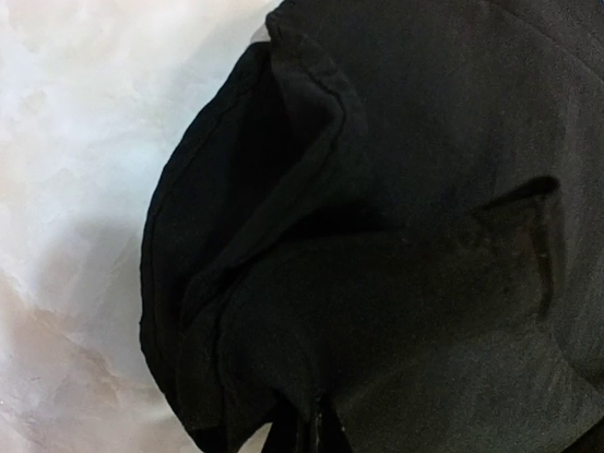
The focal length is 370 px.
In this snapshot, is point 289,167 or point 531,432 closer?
point 289,167

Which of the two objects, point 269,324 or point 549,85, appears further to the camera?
point 549,85

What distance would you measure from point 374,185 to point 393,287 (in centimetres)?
3.5

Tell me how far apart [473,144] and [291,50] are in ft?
0.26

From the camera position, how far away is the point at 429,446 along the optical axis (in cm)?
12.2

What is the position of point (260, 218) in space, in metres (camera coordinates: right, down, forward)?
(-0.012, -0.002, 0.106)

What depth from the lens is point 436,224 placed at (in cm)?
12.8

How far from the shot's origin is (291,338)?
4.23 inches

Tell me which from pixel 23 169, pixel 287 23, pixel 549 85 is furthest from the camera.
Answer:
pixel 549 85

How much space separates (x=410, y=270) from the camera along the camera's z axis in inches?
4.85

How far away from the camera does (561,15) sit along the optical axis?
16.2 centimetres

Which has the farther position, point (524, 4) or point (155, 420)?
point (524, 4)

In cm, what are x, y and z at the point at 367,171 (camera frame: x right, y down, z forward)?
(2.2, -1.8, 12.1)

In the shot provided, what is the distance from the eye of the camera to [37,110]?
9.7 centimetres

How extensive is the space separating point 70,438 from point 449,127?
172mm

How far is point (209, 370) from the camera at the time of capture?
96 millimetres

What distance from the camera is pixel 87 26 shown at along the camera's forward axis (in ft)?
0.34

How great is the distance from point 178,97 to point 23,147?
0.180ft

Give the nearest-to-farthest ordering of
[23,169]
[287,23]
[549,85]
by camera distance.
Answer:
[23,169] → [287,23] → [549,85]

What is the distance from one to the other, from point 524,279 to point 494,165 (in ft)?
0.16

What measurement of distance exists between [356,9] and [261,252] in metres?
0.10

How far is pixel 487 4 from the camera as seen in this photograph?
0.480 feet

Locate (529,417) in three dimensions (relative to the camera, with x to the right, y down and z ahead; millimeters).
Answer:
(104, 89, 134)
